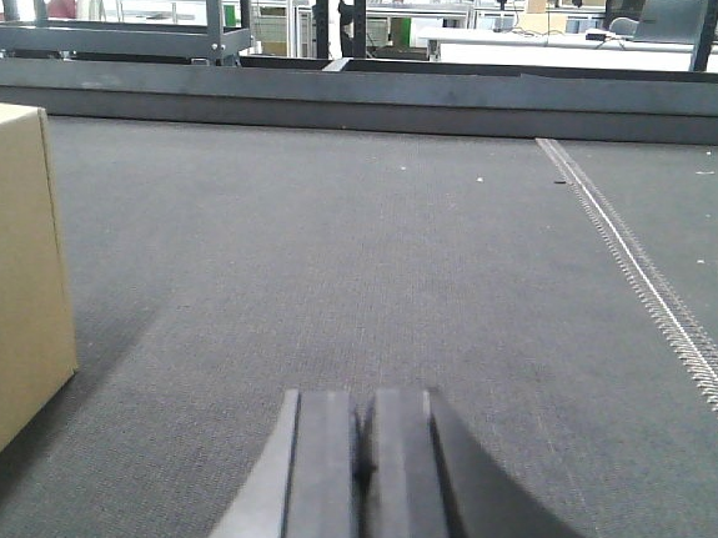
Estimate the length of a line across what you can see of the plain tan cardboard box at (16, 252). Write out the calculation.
True size ≈ 16.0 cm
Edges: (16, 106), (16, 432)
Size in pixels = 432 - 106 = 326 px
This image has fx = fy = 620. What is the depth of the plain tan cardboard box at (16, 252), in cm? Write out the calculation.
Depth = focal length · true size / size in pixels = 620 · 16.0 / 326 = 30.4 cm
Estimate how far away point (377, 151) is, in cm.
80.2
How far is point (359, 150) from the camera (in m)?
0.805
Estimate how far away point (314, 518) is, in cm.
7.8
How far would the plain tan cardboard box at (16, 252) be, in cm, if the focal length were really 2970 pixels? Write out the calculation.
Depth = focal length · true size / size in pixels = 2970 · 16.0 / 326 = 145.8 cm
